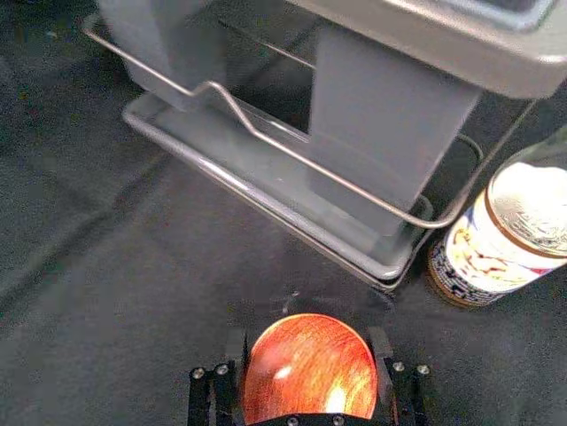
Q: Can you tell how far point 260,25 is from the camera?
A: ~36.6 centimeters.
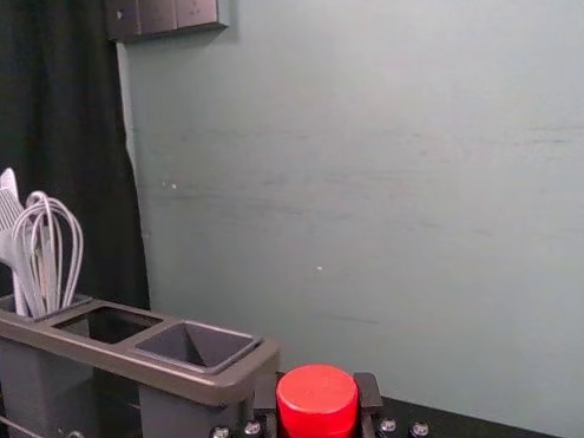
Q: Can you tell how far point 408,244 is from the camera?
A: ~76.2 centimeters.
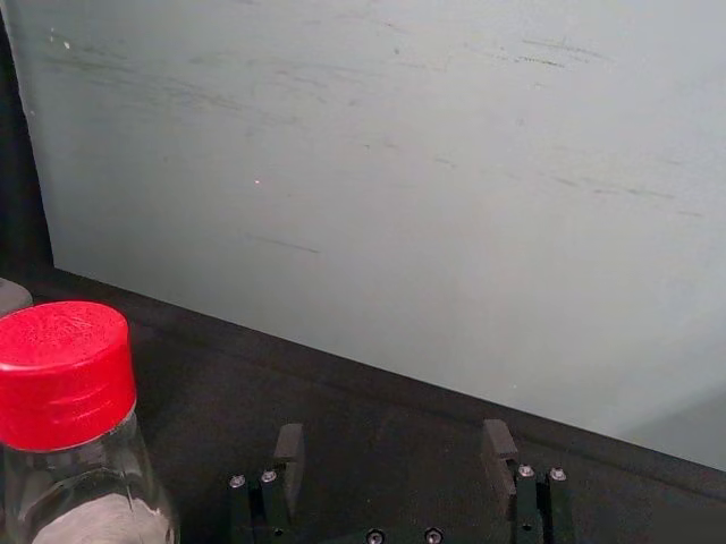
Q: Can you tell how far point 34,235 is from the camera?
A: ~77.9 centimeters.
